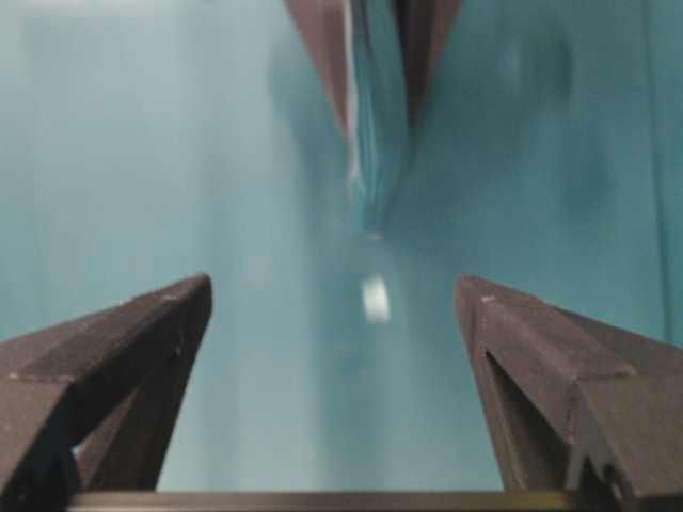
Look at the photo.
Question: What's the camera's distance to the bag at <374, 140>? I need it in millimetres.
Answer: 218 millimetres.

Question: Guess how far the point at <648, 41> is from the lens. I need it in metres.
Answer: 0.366 metres.

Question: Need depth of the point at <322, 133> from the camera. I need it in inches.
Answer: 14.8 inches.

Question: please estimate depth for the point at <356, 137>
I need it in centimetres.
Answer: 21.3 centimetres.

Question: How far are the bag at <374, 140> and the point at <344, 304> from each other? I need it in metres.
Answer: 0.170 metres.

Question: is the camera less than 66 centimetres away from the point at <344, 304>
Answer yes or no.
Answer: Yes.

